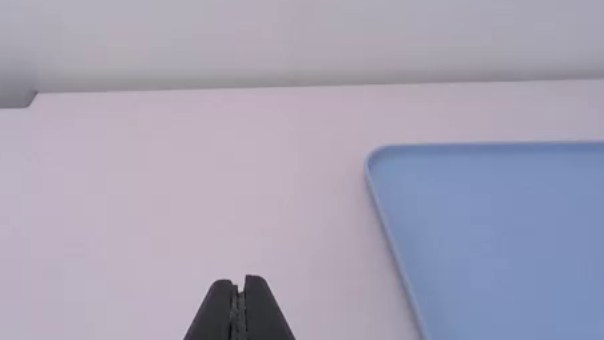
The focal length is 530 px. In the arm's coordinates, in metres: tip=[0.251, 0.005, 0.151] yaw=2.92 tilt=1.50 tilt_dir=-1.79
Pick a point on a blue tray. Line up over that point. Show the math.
Blue tray: at (527, 245)
Spot straight below the gripper: below the image
Offset right in the image: about 0.198 m
Offset up in the image: about 0.205 m
Image right, in the arm's axes = (cos(yaw), sin(yaw)) = (cos(2.92), sin(2.92)) = (-0.976, 0.220)
Image up, in the arm's axes = (-sin(yaw), cos(yaw)) = (-0.220, -0.976)
Move = offset right * image right + offset up * image up = 0.198 * (-0.976, 0.220) + 0.205 * (-0.220, -0.976) = (-0.238, -0.157) m
New position = tip + move = (0.251, 0.005) + (-0.238, -0.157) = (0.013, -0.152) m
Length of the move = sqrt((-0.238)^2 + (-0.157)^2) = 0.285 m
Lined up before the move (within 0.02 m)? 0.285 >= 0.02, so no
